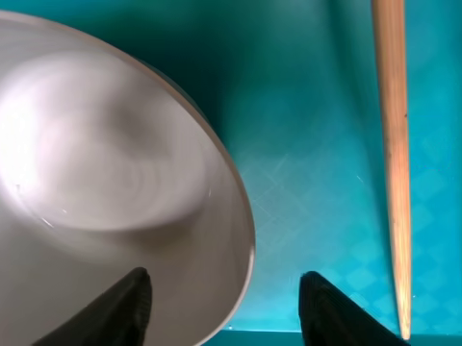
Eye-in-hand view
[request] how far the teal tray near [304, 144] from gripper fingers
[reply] Roughly 62 mm.
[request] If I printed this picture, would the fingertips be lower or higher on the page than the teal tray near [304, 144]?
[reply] Lower.
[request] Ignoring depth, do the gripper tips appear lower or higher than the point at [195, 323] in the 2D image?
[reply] Higher.
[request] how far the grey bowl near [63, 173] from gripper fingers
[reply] Roughly 82 mm.
